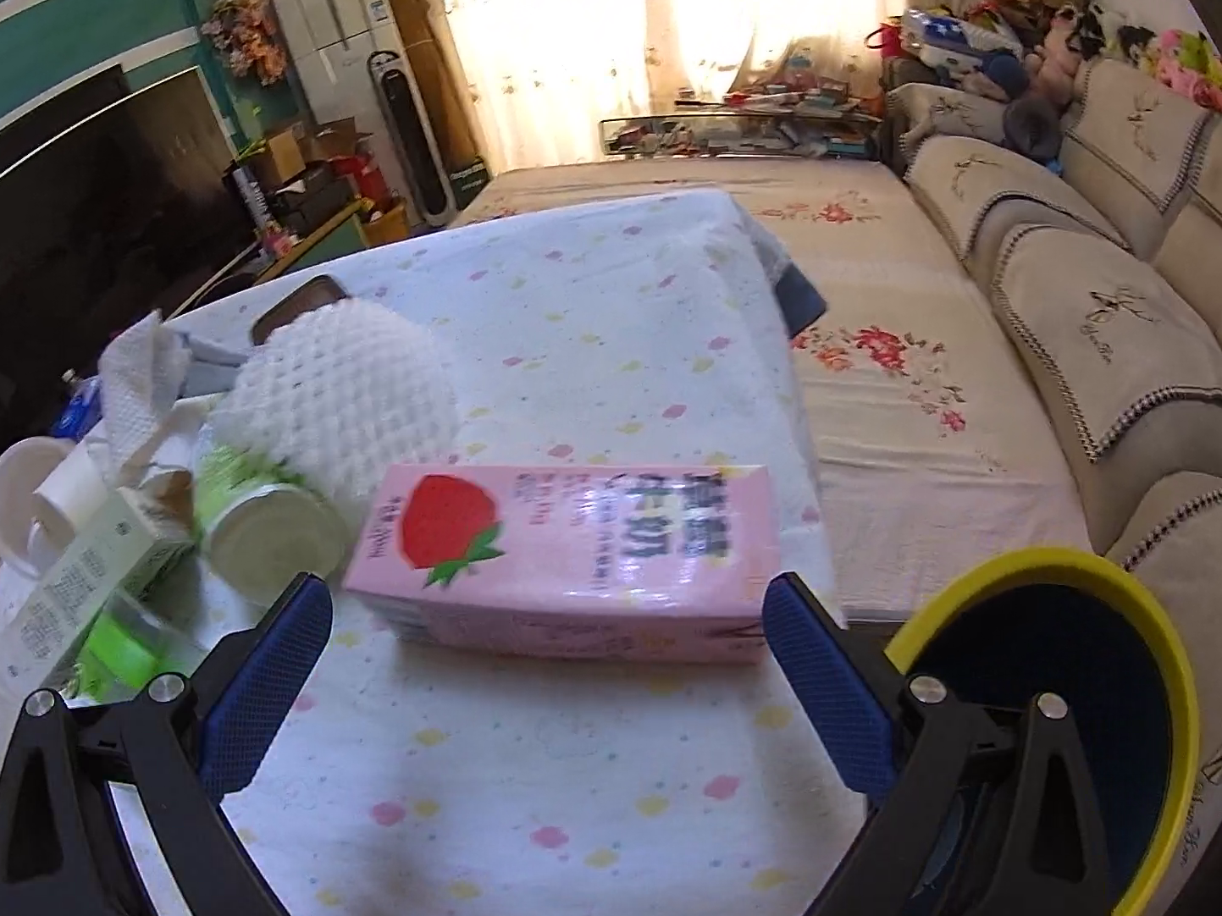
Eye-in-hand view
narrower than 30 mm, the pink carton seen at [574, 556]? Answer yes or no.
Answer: No
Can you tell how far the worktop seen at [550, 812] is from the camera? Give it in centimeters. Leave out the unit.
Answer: 12.0
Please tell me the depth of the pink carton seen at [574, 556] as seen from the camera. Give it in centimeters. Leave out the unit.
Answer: 13.5
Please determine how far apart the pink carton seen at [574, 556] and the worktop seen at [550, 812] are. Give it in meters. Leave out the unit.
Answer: 0.077
